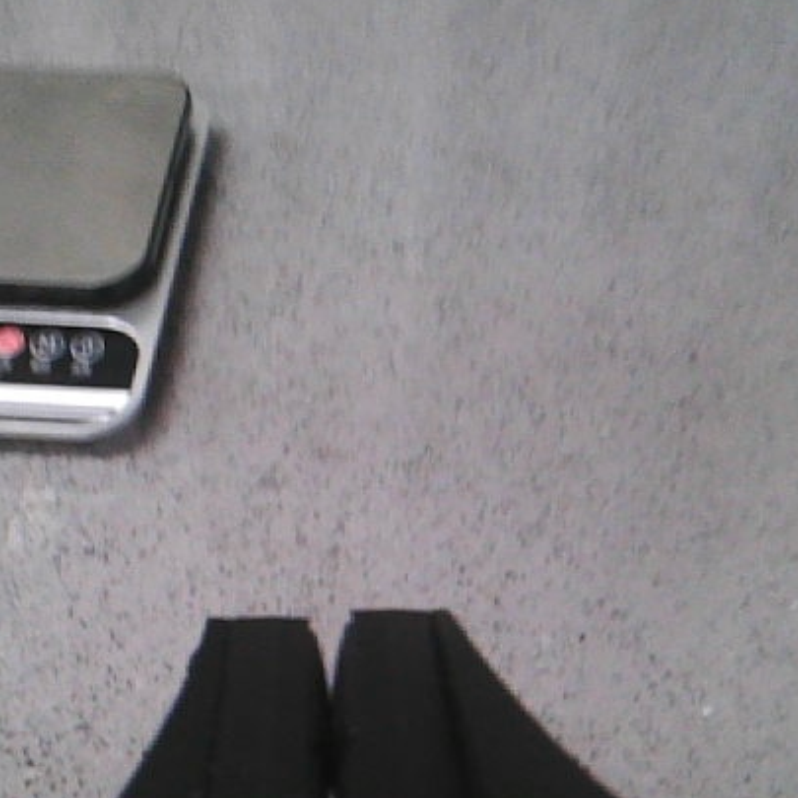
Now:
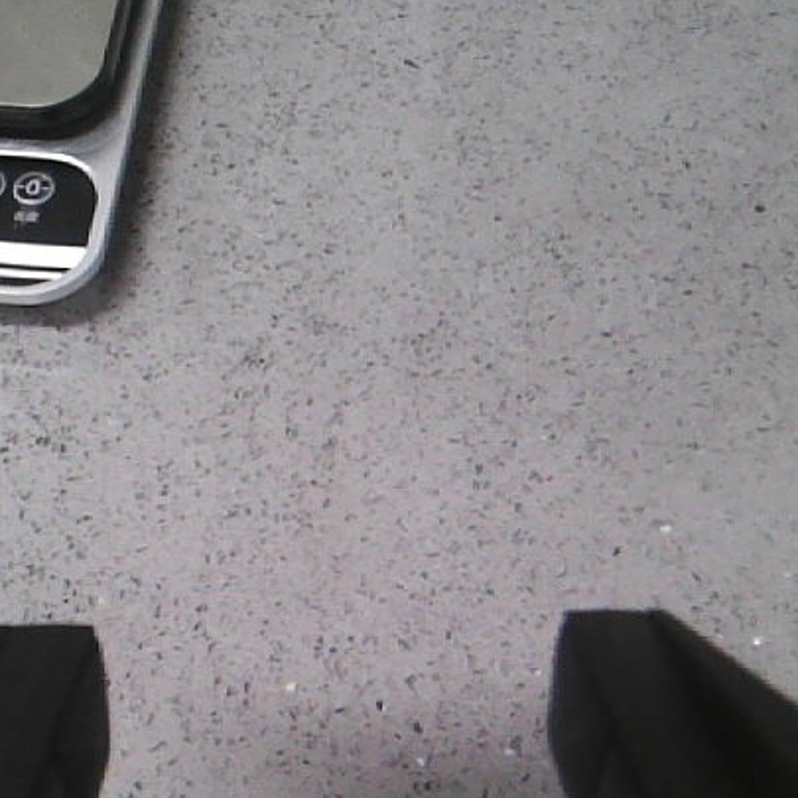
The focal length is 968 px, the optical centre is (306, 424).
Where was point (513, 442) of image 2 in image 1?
[490, 546]
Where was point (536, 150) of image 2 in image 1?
[503, 312]
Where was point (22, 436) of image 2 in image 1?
[72, 547]
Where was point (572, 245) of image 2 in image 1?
[536, 386]
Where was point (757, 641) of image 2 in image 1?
[706, 712]
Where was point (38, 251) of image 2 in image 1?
[90, 397]
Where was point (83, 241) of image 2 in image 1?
[127, 388]
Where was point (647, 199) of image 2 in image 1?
[598, 349]
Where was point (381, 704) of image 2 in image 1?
hidden
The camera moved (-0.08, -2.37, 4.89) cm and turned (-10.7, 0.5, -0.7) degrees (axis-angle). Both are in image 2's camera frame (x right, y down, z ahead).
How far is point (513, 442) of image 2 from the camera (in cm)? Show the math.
Same point in image 1: (490, 546)
Lens distortion: small
Without the rotation = (490, 546) rotated by (10.7, -0.5, 0.7) degrees = (480, 367)
Shift in y = 367 − 442 = -75 px
Pixels from centre = 367 − 424 = -57 px
Depth = (focal length × move down − pixels from centre × move ahead) ÷ shift = (968 × (-2.37) − (-57) × 4.89) ÷ (-75) = (-2294.16 − (-278.73)) ÷ (-75) = -2015.43 ÷ (-75) = 26.9 cm
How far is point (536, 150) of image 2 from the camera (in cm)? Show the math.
Same point in image 1: (503, 312)
Lens distortion: small
Without the rotation = (503, 312) rotated by (10.7, -0.5, 0.7) degrees = (504, 125)
Shift in x = 504 − 536 = -32 px
Pixels from centre = 504 − 306 = 198 px
Depth = (focal length × move right − pixels from centre × move ahead) ÷ shift = (968 × (-0.08) − 198 × 4.89) ÷ (-32) = (-77.44 − 968.22) ÷ (-32) = -1045.66 ÷ (-32) = 32.7 cm
